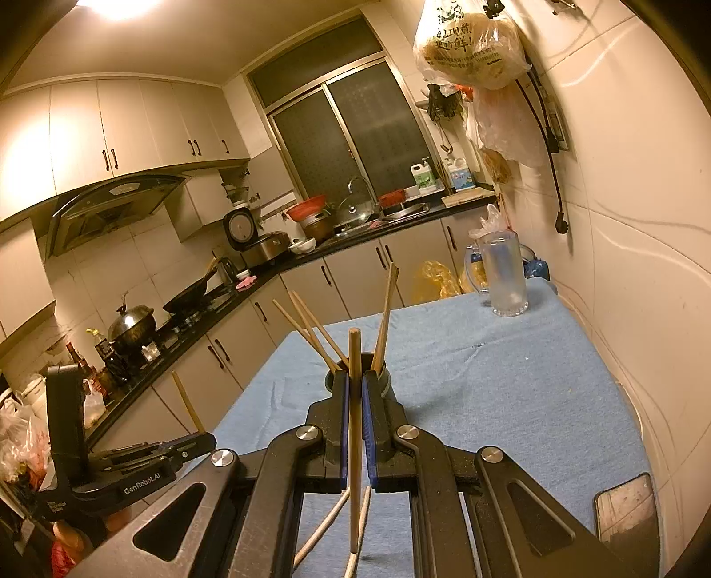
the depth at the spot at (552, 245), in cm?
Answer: 65.5 centimetres
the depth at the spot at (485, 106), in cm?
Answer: 46.4 centimetres
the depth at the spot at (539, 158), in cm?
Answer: 44.8 centimetres
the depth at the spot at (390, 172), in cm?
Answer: 187.8 centimetres
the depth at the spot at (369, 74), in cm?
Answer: 151.1 centimetres
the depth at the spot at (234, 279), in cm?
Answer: 185.8 centimetres
